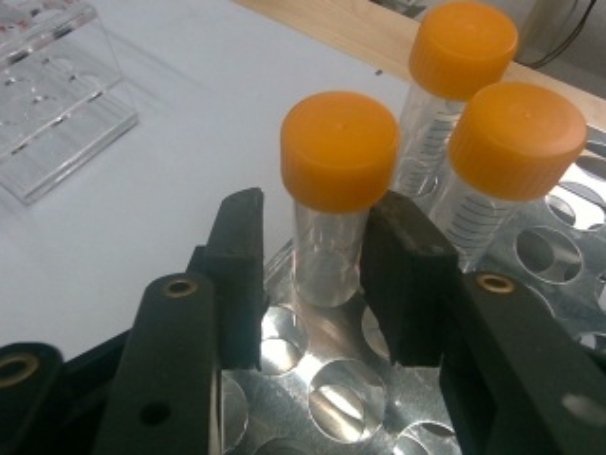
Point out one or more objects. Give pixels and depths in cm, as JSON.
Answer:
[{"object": "metal rack", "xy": [603, 285], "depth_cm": 12.0}]

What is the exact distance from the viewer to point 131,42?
0.938 ft

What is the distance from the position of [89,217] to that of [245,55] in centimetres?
15.4

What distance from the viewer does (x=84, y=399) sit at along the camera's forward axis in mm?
60

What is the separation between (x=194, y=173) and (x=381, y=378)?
0.536 feet

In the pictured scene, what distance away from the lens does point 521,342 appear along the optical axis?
57 mm

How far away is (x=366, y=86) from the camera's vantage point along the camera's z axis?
27.2 centimetres

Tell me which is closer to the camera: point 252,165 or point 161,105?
point 252,165

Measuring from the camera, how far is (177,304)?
0.219 feet

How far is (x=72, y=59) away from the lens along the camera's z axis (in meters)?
0.225

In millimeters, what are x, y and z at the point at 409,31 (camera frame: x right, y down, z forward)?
(88, -161, 341)

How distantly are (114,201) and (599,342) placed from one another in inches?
8.31

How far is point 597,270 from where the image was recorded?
12.2 centimetres

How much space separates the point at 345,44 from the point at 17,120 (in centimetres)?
23.8

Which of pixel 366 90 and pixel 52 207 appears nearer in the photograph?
pixel 52 207

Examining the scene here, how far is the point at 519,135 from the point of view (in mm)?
73

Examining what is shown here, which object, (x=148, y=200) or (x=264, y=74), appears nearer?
(x=148, y=200)

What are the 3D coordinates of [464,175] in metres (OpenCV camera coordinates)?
(0.031, -0.010, 0.082)
